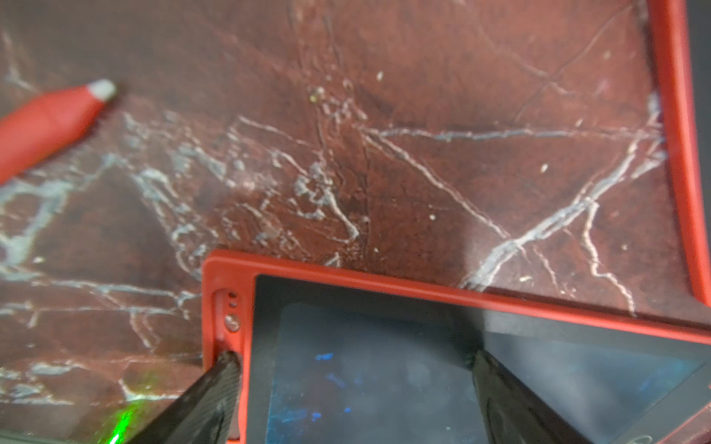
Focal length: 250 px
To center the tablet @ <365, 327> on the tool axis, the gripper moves 0.1 inches to the right and 0.8 inches up.
